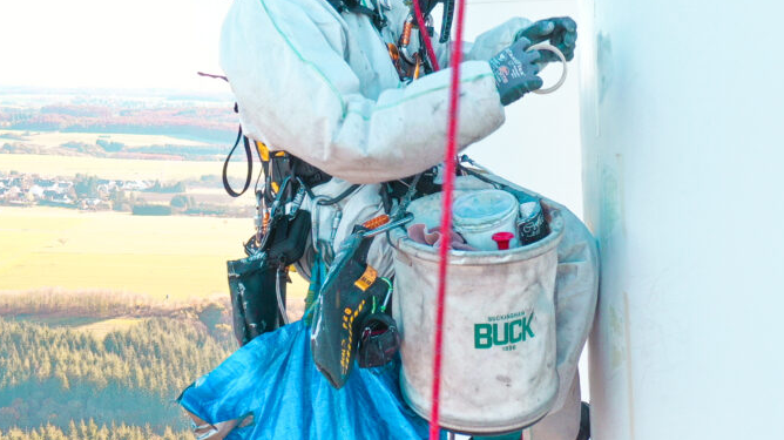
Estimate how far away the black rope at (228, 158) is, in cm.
268.4
